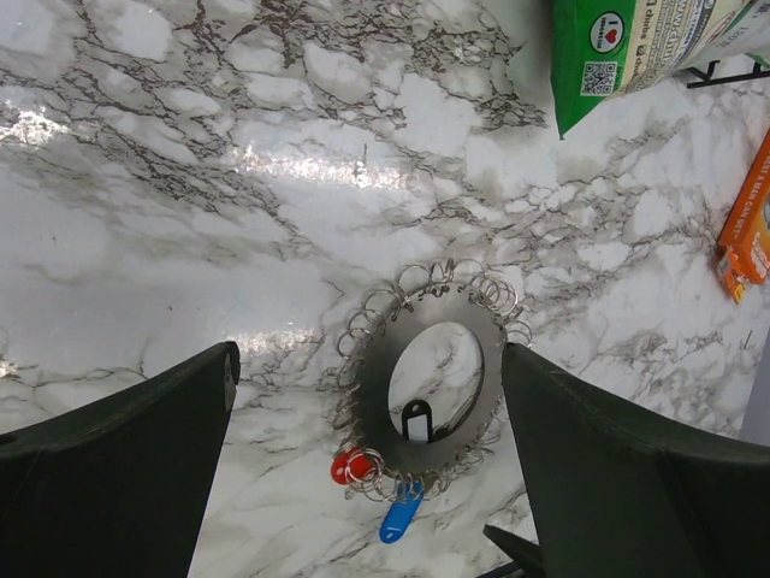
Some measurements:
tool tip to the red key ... 18 centimeters
